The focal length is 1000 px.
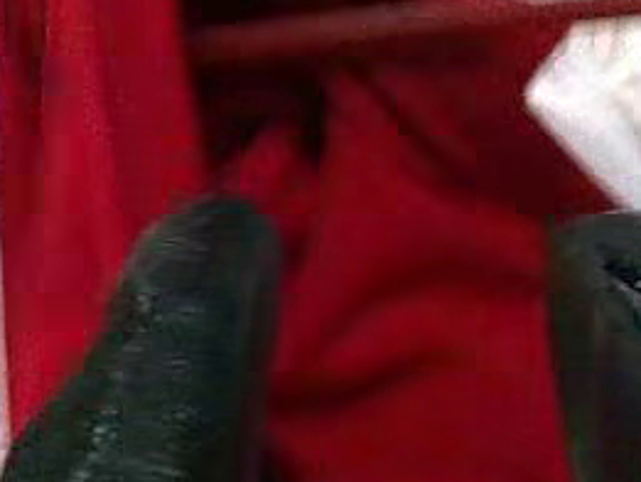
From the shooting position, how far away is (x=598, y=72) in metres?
0.259

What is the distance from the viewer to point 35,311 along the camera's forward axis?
12.2 cm

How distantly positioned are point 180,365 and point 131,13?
65 millimetres

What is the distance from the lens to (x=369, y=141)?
151 millimetres

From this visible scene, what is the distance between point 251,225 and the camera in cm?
9.5

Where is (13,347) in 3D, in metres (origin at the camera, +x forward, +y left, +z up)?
(0.122, 0.037, -0.013)

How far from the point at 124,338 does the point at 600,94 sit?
0.206 meters

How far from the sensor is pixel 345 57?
146mm

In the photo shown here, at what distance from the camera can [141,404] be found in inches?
2.58

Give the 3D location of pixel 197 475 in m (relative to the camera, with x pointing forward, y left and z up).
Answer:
(0.063, 0.008, -0.014)

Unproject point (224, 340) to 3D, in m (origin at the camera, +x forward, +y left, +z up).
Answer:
(0.072, 0.007, -0.007)

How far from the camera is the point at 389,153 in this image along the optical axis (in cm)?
15.2

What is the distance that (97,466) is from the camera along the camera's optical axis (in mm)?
62

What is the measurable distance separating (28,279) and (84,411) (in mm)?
61

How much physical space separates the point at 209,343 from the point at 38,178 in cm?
6.3

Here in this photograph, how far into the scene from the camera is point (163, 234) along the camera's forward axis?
8.7cm
